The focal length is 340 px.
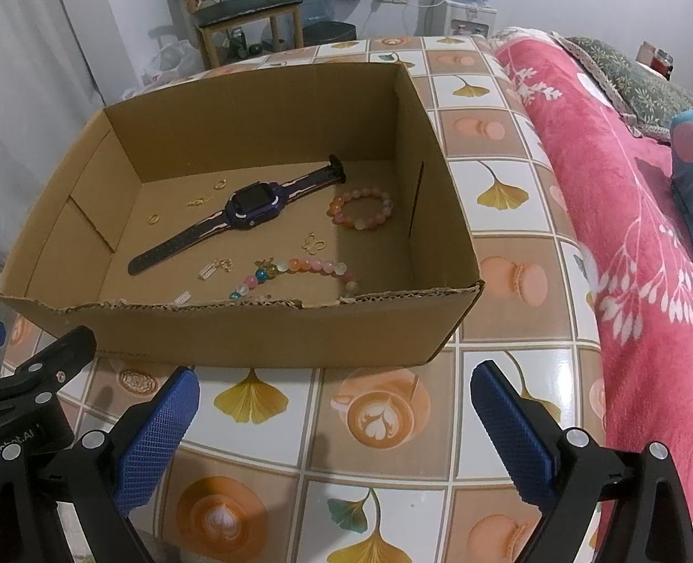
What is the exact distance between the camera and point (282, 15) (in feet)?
4.064

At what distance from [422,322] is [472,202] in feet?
0.589

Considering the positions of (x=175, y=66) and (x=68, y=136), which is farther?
(x=175, y=66)

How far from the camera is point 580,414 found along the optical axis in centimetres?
18.9

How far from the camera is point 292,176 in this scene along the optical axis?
0.322 meters

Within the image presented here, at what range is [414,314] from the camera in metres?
0.150

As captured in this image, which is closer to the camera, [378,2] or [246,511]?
[246,511]

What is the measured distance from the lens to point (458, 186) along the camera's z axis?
30.3 cm

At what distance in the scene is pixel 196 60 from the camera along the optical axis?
47.95 inches

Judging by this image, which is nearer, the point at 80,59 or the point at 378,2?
the point at 80,59

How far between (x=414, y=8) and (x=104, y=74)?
1613 millimetres

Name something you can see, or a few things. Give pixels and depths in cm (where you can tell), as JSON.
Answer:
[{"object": "gold butterfly charm", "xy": [313, 242], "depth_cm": 28.1}, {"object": "longer multicoloured bead bracelet", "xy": [303, 272]}, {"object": "table", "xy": [502, 197], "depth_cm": 28.8}, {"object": "dark purple watch", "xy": [254, 206], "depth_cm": 28.5}, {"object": "orange bead bracelet", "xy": [364, 208]}, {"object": "pink floral blanket", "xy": [640, 264]}]

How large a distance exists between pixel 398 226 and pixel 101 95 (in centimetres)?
182.1

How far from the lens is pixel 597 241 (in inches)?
10.84

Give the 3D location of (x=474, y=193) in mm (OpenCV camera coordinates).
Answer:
(121, -82, 296)

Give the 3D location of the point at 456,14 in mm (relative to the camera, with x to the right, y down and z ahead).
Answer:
(525, -1226, 1153)

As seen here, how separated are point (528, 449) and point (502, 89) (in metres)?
0.469

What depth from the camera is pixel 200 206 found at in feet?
1.011
